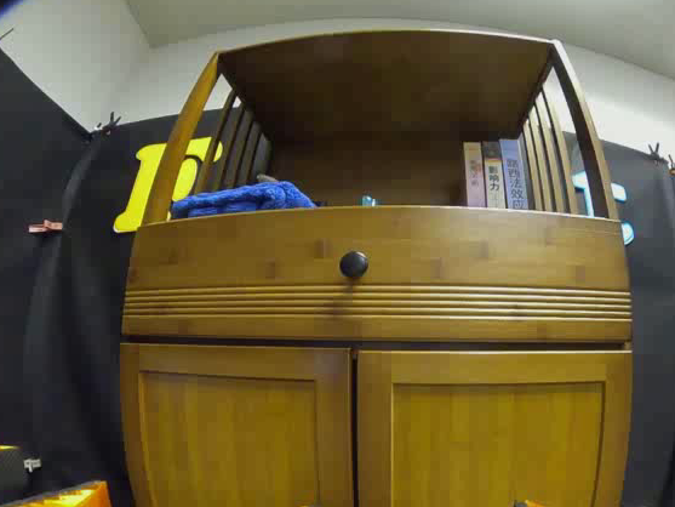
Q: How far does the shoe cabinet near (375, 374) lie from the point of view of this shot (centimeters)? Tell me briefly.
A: In camera coordinates, the shoe cabinet near (375, 374) has a depth of 34.0 cm.
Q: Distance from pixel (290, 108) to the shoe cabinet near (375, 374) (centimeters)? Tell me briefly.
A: Straight-line distance, the shoe cabinet near (375, 374) to pixel (290, 108): 67.4 cm.
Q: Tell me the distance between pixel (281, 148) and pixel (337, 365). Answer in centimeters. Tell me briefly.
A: Between pixel (281, 148) and pixel (337, 365), the distance is 71.6 cm.
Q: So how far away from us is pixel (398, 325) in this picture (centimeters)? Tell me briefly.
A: Pixel (398, 325) is at a depth of 35.1 cm.
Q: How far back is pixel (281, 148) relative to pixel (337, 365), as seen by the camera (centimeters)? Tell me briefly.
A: The camera's distance to pixel (281, 148) is greater than its distance to pixel (337, 365) by 56.9 cm.
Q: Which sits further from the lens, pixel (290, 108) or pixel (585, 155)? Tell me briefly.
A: Depth comparison of pixel (585, 155) and pixel (290, 108): the farther is pixel (290, 108).
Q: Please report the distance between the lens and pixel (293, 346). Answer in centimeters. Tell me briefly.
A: Pixel (293, 346) sits 36.8 cm from the camera.
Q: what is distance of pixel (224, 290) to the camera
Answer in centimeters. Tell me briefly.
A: The z-distance from the camera to pixel (224, 290) is 39.5 cm.
